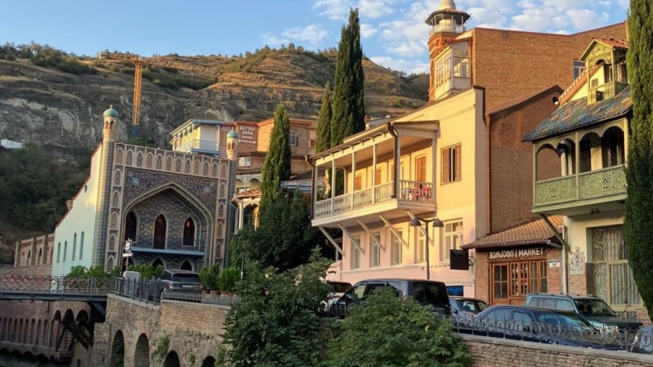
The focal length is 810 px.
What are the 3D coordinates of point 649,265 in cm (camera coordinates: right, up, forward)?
(755, -191, 1886)

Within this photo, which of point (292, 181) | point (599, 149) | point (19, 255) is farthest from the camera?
point (19, 255)

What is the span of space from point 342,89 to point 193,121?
129 feet

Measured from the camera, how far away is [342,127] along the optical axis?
3754 cm

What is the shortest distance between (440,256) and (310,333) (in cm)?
1072

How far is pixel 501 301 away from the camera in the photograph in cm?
2560

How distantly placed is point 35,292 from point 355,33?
1896 cm

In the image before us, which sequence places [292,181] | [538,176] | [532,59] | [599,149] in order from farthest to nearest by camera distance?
[292,181] > [532,59] > [538,176] > [599,149]

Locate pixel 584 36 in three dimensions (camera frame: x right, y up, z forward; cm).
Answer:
(1096, 625, 3435)

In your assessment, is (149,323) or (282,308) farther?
(149,323)

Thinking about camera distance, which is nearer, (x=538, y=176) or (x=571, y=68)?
(x=538, y=176)

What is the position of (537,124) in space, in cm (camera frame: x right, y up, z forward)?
(746, 209, 2865)

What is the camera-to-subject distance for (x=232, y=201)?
5280cm

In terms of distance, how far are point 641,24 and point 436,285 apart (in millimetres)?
8359

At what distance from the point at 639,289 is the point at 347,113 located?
20.4 metres

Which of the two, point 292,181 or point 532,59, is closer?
point 532,59

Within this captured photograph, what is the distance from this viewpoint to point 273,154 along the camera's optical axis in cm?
4091

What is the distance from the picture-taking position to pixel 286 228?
37988 millimetres

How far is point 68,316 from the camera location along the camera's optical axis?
143ft

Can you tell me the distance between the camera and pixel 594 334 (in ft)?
40.3

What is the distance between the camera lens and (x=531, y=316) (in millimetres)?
14819

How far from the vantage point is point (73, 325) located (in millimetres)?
41765

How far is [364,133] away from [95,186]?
23.9 m
